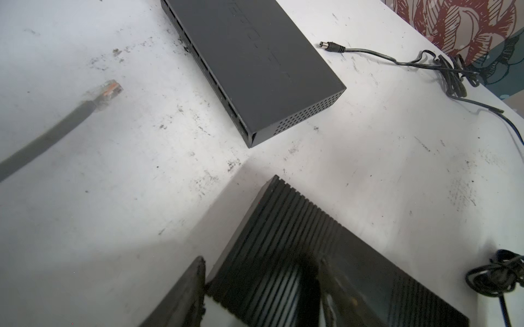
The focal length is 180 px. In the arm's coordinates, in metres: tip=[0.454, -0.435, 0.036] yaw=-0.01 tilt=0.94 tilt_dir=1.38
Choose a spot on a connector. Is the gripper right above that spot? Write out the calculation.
Connector: at (330, 47)
Where the gripper would land: (259, 266)
Gap right in the image: about 0.088 m
Gap up in the image: about 0.207 m
Image right, in the arm's axes = (cos(yaw), sin(yaw)) = (cos(-0.01), sin(-0.01)) = (1.000, -0.010)
Image up, in the arm's axes = (-sin(yaw), cos(yaw)) = (0.010, 1.000)
Move = gap right * image right + gap up * image up = 0.088 * (1.000, -0.010) + 0.207 * (0.010, 1.000) = (0.090, 0.206) m
New position = tip + move = (0.454, -0.435) + (0.090, 0.206) = (0.544, -0.229) m
Distance to move = sqrt(0.090^2 + 0.206^2) = 0.225 m
Lined up (within 0.02 m)? 0.225 >= 0.02, so no
